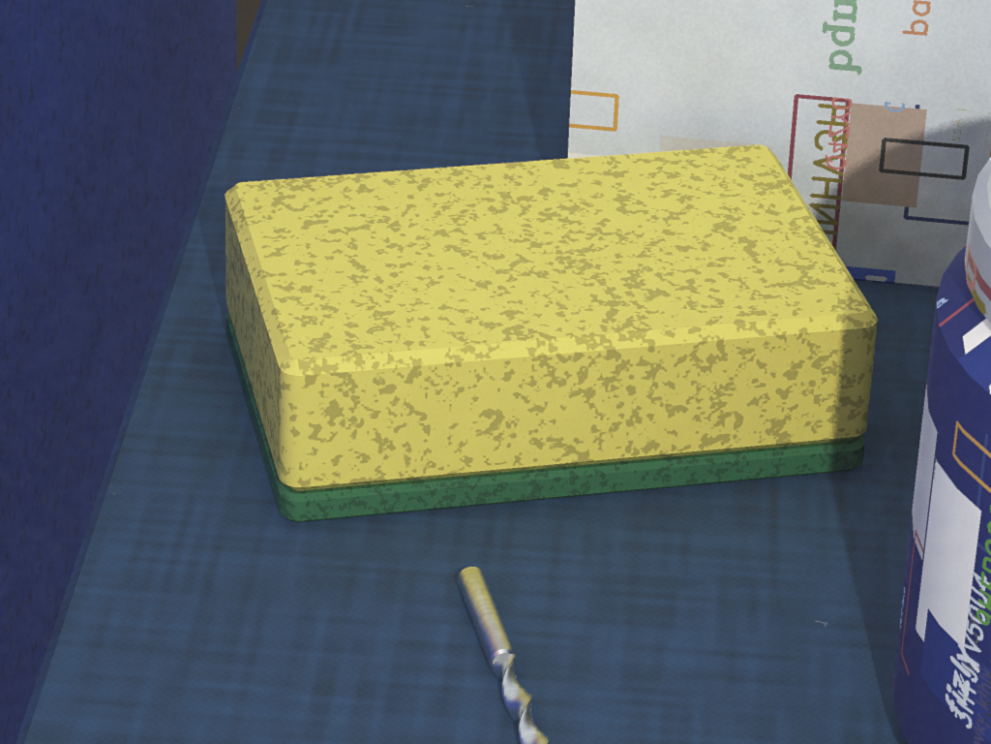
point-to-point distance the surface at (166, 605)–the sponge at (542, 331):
3.2 in
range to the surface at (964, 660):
20.1 in
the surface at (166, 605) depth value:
22.5 in
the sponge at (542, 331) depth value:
23.2 in
